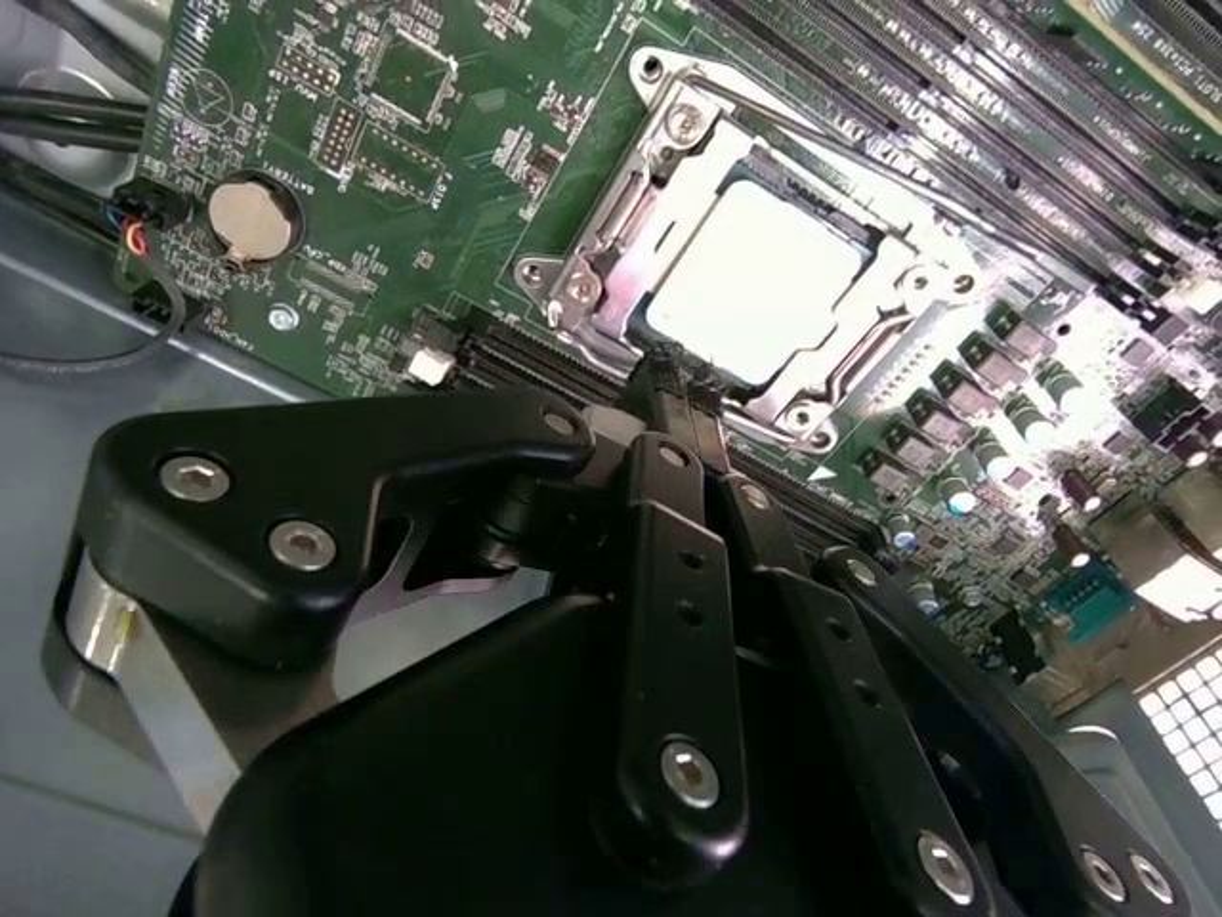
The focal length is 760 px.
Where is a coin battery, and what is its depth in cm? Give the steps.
Position in the image: (254, 218)
Endpoints: (214, 234), (295, 199)
Span in the image = √((295 - 214)² + (234 - 199)²) = 88 px
True span ≈ 2.2 cm
Depth = focal length · true span / span in the image = 760 · 2.2 / 88 = 19.0 cm
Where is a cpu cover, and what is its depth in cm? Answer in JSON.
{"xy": [621, 218], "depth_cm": 17.9}
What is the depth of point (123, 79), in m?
0.18
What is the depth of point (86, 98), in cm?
18.5
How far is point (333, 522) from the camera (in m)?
0.08
